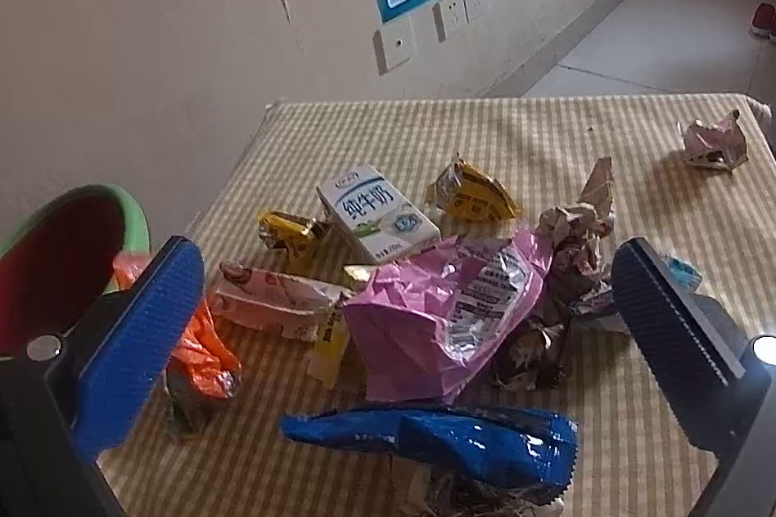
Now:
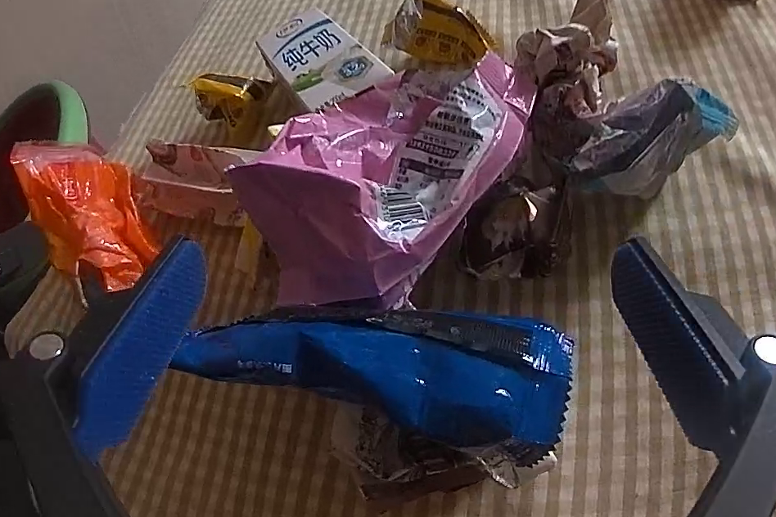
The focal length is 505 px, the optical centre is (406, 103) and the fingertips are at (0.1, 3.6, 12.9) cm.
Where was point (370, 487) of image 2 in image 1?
out of view
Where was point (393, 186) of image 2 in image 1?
[451, 320]
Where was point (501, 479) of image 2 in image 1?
out of view
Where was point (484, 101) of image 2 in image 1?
[518, 264]
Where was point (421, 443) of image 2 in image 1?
[469, 496]
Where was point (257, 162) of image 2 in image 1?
[363, 301]
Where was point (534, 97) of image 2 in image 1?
[550, 258]
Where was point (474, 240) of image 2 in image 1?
[502, 361]
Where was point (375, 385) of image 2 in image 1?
[453, 449]
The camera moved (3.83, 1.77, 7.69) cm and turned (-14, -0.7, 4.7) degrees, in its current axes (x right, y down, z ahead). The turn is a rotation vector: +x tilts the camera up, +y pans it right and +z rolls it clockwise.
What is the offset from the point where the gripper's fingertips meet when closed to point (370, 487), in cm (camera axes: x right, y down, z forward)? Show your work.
Match in image 1: out of view, so can't triangulate
Depth ~ 13.2 cm
Right of the camera ~ -1.2 cm
Down from the camera ~ 12.8 cm
Offset = (right, down, depth) - fingertips = (-1.2, 12.8, 13.2) - (0.1, 3.6, 12.9) = (-1.3, 9.2, 0.3) cm
If I closed now, would that point be between the fingertips? no
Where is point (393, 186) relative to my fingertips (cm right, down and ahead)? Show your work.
Match in image 1: (451, 320)
Lens distortion: small
With the camera's turn undone = (451, 320) rotated by (14, 0.7, -4.7) degrees = (466, 181)
Disparity in x = 466 - 393 = 73 px
Pixels from centre = 466 - 406 = 60 px
Depth = (focal length * move right - pixels from centre * move ahead) / disparity = (505 * 3.83 - 60 * 7.69) / 73 = (1934.15 - 461.4) / 73 = 1472.75 / 73 = 20.2 cm
Right of the camera = (x - centre x) * depth / focal length = (393 - 406) * 20.2 / 505 = -0.5 cm
Down from the camera = (y - centre y) * depth / focal length = (186 - 103) * 20.2 / 505 = 3.3 cm
Offset = (right, down, depth) - fingertips = (-0.5, 3.3, 20.2) - (0.1, 3.6, 12.9) = (-0.6, -0.3, 7.3) cm
If I closed now, would that point be between the fingertips? no
